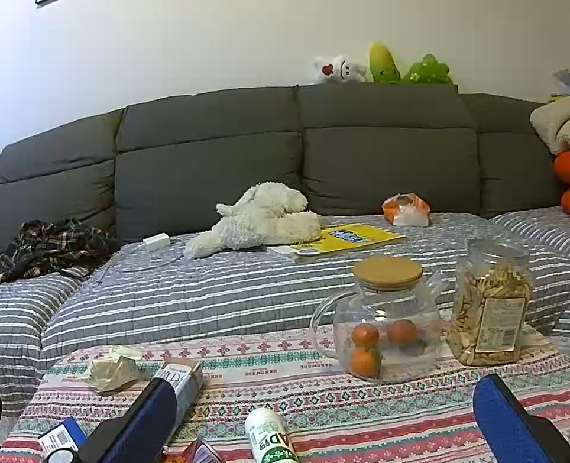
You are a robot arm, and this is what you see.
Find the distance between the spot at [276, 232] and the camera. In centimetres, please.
73.2 cm

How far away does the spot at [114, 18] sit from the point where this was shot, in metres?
1.110 m

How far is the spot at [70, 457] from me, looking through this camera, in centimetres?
6.2 cm

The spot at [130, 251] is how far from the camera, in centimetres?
88.6 cm

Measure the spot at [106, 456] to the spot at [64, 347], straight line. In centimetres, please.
57.4 cm

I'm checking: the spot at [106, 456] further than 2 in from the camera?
Yes

